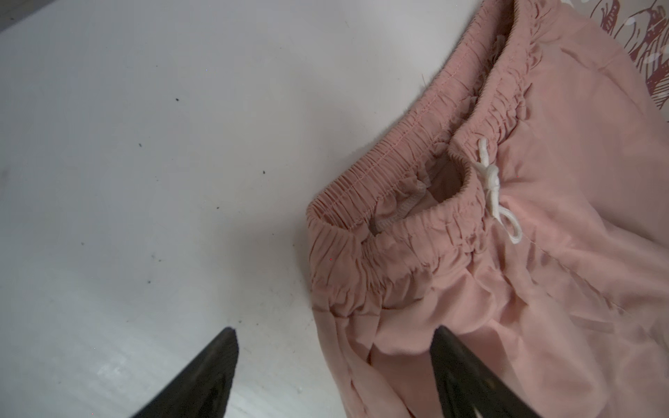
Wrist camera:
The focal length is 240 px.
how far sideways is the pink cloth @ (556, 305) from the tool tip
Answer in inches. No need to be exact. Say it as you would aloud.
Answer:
right: seven inches
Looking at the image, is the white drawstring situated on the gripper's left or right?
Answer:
right
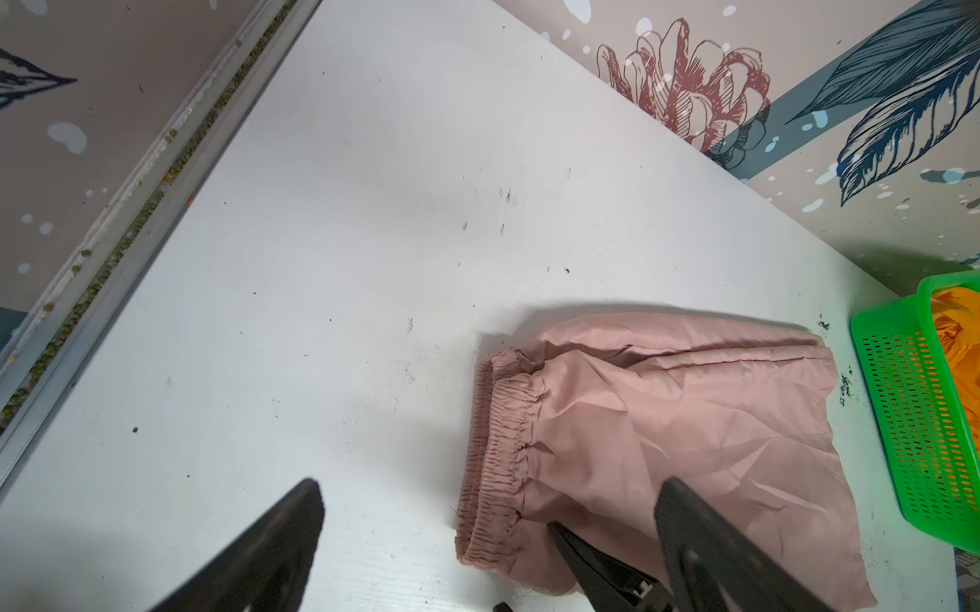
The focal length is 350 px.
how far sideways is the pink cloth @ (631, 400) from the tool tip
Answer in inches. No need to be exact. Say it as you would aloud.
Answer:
right: six inches
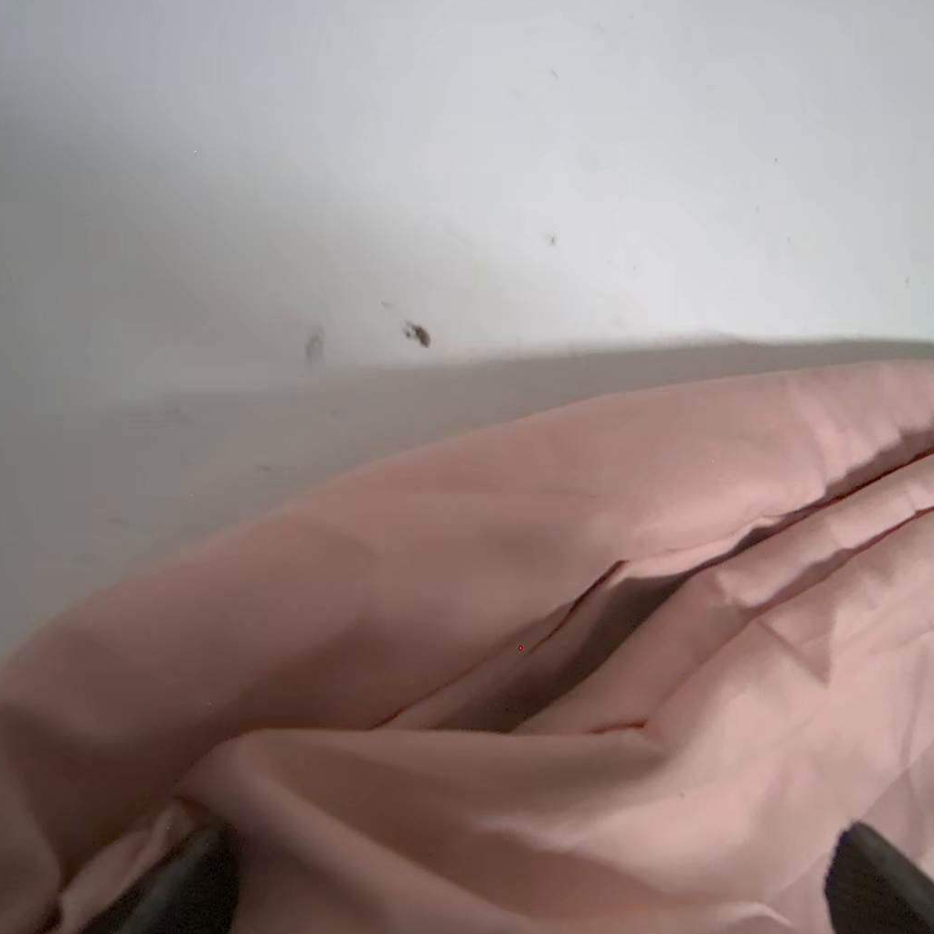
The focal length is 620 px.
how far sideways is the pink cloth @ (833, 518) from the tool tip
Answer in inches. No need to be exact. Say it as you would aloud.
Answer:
right: four inches
